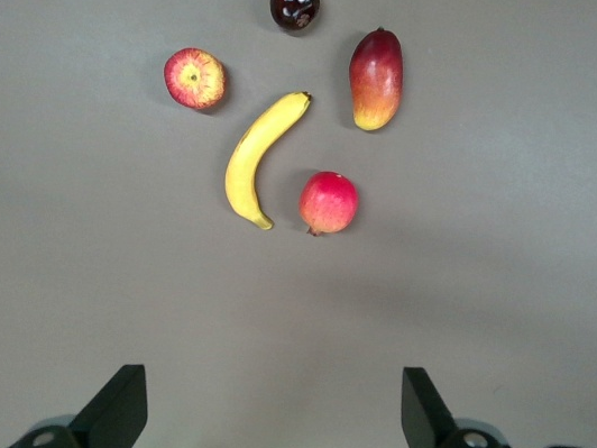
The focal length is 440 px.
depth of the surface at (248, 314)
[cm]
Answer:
about 65.0 centimetres
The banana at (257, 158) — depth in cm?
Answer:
about 57.4 centimetres
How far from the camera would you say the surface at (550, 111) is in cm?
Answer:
about 59.0 centimetres
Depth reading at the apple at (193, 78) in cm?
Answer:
about 52.8 centimetres
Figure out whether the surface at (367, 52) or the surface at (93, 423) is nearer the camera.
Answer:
the surface at (93, 423)
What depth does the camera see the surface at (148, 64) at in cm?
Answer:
about 58.4 centimetres
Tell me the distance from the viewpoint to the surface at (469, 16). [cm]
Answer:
about 56.9 centimetres
